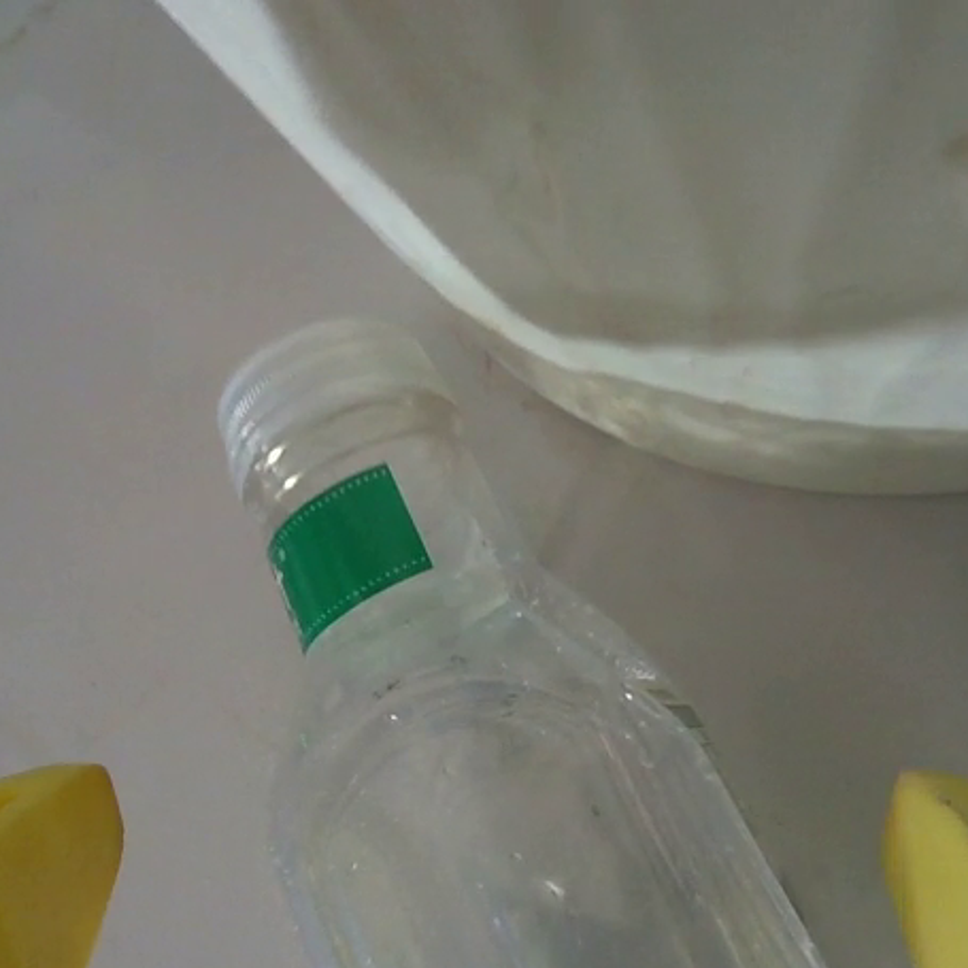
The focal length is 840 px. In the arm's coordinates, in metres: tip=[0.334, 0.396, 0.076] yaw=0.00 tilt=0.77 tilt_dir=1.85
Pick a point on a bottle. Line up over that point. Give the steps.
Bottle: at (509, 839)
Spot straight below the gripper: (521, 803)
Error right in the picture ≈ -0.002 m
Error up in the picture ≈ -0.004 m
Picture right, in the arm's axes = (cos(yaw), sin(yaw)) = (cos(0.00), sin(0.00)) = (1.000, 0.000)
Picture up, in the arm's axes = (-sin(yaw), cos(yaw)) = (0.000, 1.000)
Move = error right · picture right + error up · picture up = -0.002 · (1.000, 0.000) + (-0.004) · (0.000, 1.000) = (-0.002, -0.004) m
New position = tip + move = (0.334, 0.396) + (-0.002, -0.004) = (0.332, 0.392) m
Length of the move = √((-0.002)² + (-0.004)²) = 0.004 m
Lined up to begin with (within 0.02 m)? 0.004 < 0.02, so yes
